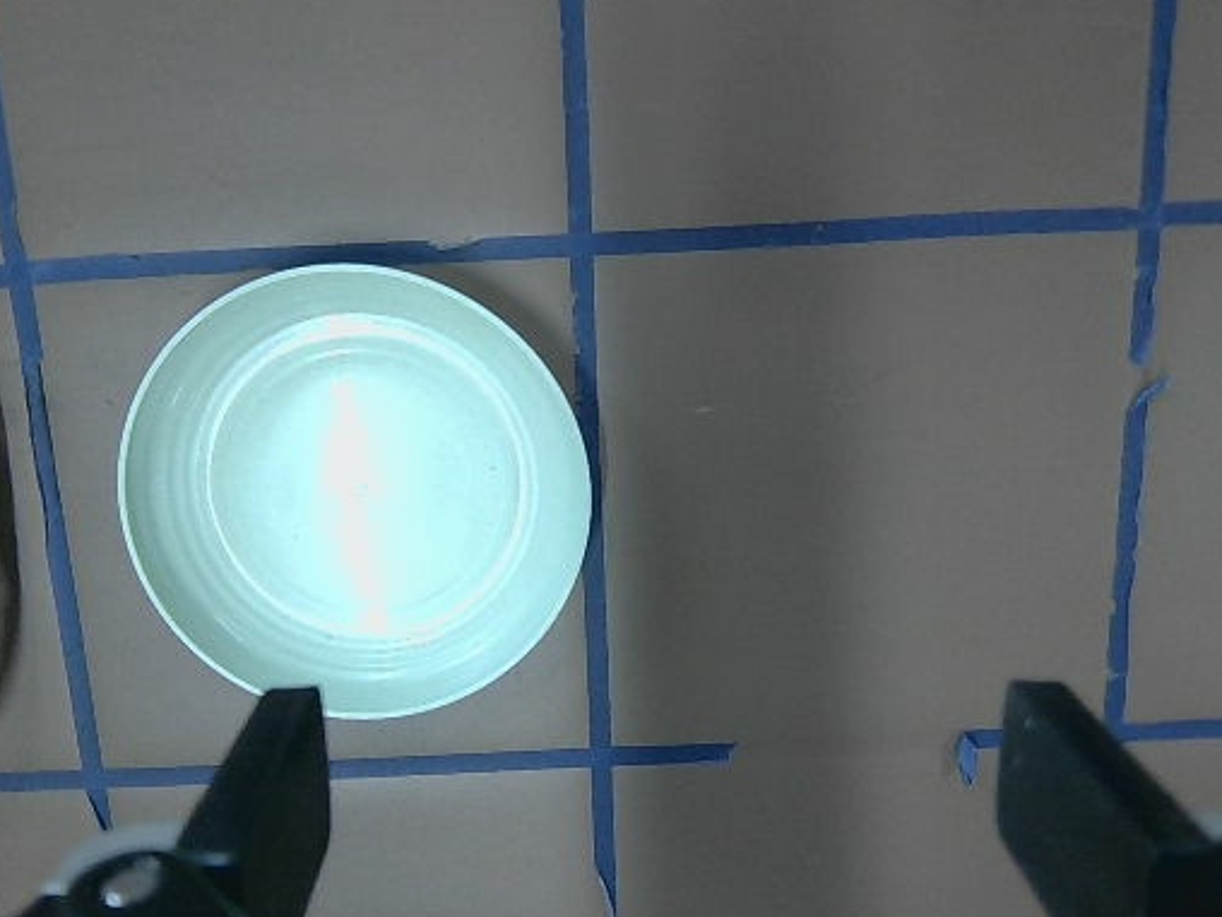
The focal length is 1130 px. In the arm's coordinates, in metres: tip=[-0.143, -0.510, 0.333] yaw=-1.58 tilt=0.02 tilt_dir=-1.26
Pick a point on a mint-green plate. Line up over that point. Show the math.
Mint-green plate: pixel (354, 492)
Where the gripper would land: (608, 377)
Error right in the image ~ -0.111 m
Error up in the image ~ -0.047 m
Image right, in the arm's axes = (cos(yaw), sin(yaw)) = (cos(-1.58), sin(-1.58)) = (-0.009, -1.000)
Image up, in the arm's axes = (-sin(yaw), cos(yaw)) = (1.000, -0.009)
Move = error right * image right + error up * image up = -0.111 * (-0.009, -1.000) + (-0.047) * (1.000, -0.009) = (-0.046, 0.111) m
Goal = tip + move = (-0.143, -0.510) + (-0.046, 0.111) = (-0.189, -0.399) m
Length of the move = sqrt((-0.046)**2 + 0.111**2) = 0.120 m
Lined up to begin with (within 0.02 m)? 0.120 >= 0.02, so no
